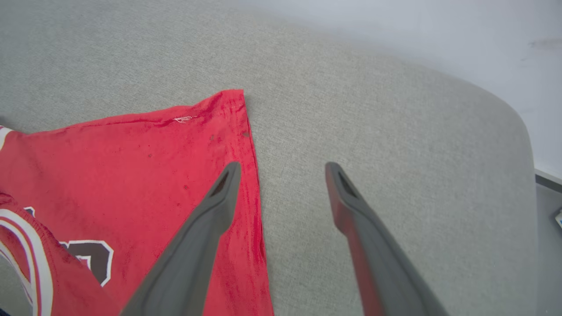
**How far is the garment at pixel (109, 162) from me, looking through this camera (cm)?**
23.7 cm

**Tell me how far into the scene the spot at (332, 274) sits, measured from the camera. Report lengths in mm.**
211 mm

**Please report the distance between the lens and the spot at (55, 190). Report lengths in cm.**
22.3 cm

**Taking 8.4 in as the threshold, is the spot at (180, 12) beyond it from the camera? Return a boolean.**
True

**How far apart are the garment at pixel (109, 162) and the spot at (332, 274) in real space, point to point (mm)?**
268 mm

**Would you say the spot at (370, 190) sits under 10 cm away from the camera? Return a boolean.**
False

